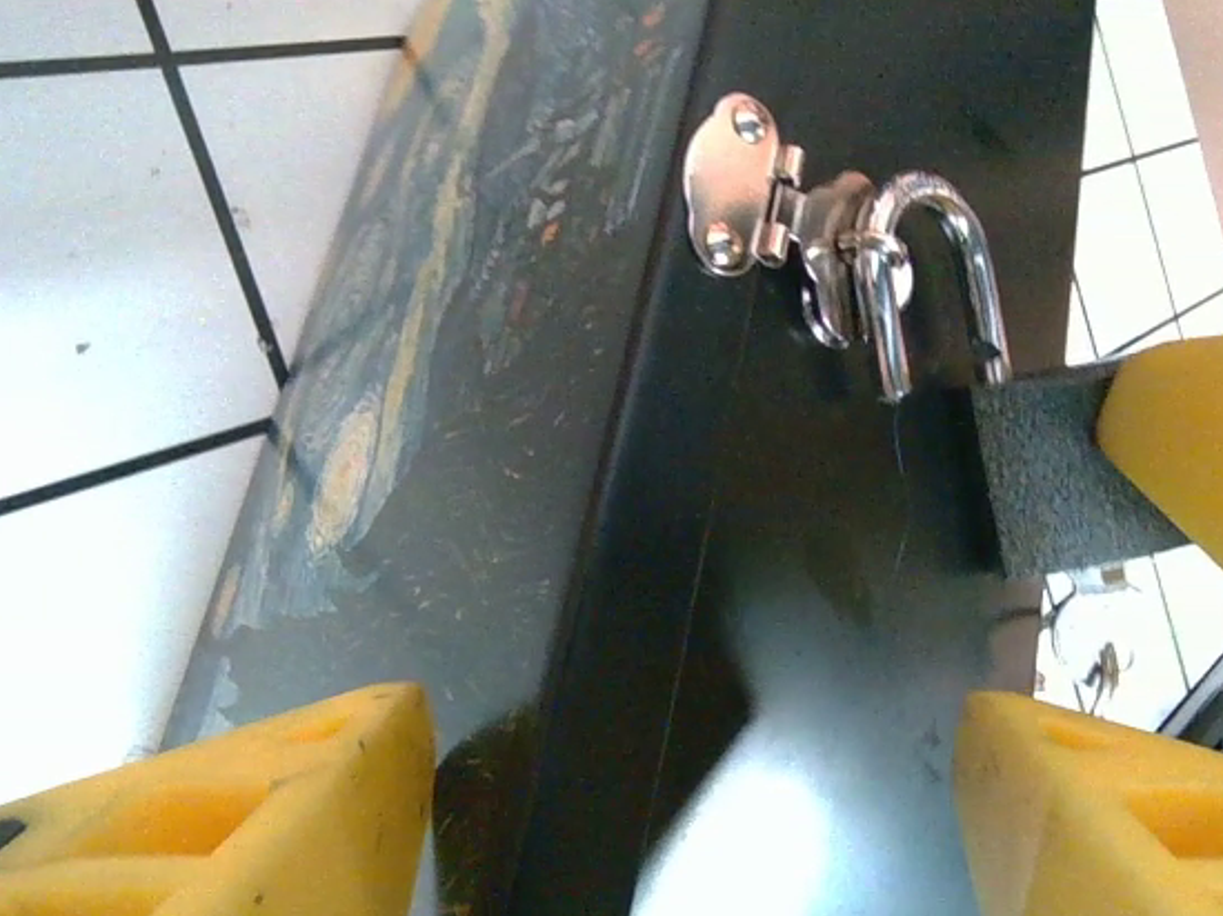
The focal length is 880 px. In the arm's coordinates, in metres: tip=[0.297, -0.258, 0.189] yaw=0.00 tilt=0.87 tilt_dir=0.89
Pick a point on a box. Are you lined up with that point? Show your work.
Box: pixel (512, 385)
Spot straight below the gripper: (696, 732)
Error right in the picture ~ -0.011 m
Error up in the picture ~ 0.040 m
Picture right, in the arm's axes = (cos(yaw), sin(yaw)) = (cos(0.00), sin(0.00)) = (1.000, 0.000)
Picture up, in the arm's axes = (-sin(yaw), cos(yaw)) = (0.000, 1.000)
Move = error right * picture right + error up * picture up = -0.011 * (1.000, 0.000) + 0.040 * (0.000, 1.000) = (-0.011, 0.040) m
Target = tip + move = (0.297, -0.258) + (-0.011, 0.040) = (0.286, -0.218) m
Distance to move = sqrt((-0.011)**2 + 0.040**2) = 0.041 m
Lined up (within 0.02 m)? 0.041 >= 0.02, so no
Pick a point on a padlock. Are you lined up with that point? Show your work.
Padlock: pixel (1043, 485)
Spot straight below the gripper: (696, 732)
Error right in the picture ~ 0.050 m
Error up in the picture ~ 0.028 m
Picture right, in the arm's axes = (cos(yaw), sin(yaw)) = (cos(0.00), sin(0.00)) = (1.000, 0.000)
Picture up, in the arm's axes = (-sin(yaw), cos(yaw)) = (0.000, 1.000)
Move = error right * picture right + error up * picture up = 0.050 * (1.000, 0.000) + 0.028 * (0.000, 1.000) = (0.050, 0.028) m
Target = tip + move = (0.297, -0.258) + (0.050, 0.028) = (0.347, -0.230) m
Distance to move = sqrt(0.050**2 + 0.028**2) = 0.057 m
Lined up (within 0.02 m)? 0.057 >= 0.02, so no
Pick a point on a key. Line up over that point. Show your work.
Key: pixel (1088, 652)
Spot straight below the gripper: (696, 732)
Error right in the picture ~ 0.380 m
Error up in the picture ~ -0.027 m (as if seen from straight overhead; perspective puts the point's pixel above the landing spot)
Picture right, in the arm's axes = (cos(yaw), sin(yaw)) = (cos(0.00), sin(0.00)) = (1.000, 0.000)
Picture up, in the arm's axes = (-sin(yaw), cos(yaw)) = (0.000, 1.000)
Move = error right * picture right + error up * picture up = 0.380 * (1.000, 0.000) + (-0.027) * (0.000, 1.000) = (0.380, -0.027) m
Target = tip + move = (0.297, -0.258) + (0.380, -0.027) = (0.677, -0.285) m
Distance to move = sqrt(0.380**2 + (-0.027)**2) = 0.381 m
Lined up before moving (within 0.02 m)? 0.381 >= 0.02, so no
